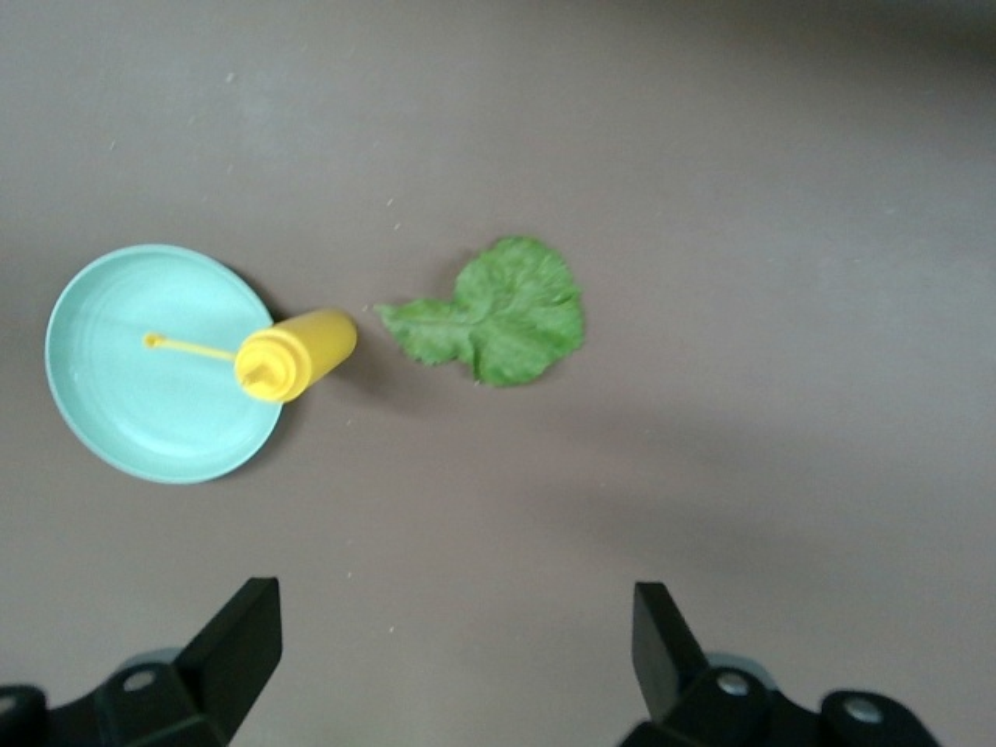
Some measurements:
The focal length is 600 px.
More than 9 centimeters wide: is that true of the ruffled green lettuce leaf? Answer yes or no.

Yes

i need the depth for the ruffled green lettuce leaf
Use centimetres.

50.3

Which of the two, the mint-green plate or the yellow mustard bottle, is further from the camera?

mint-green plate

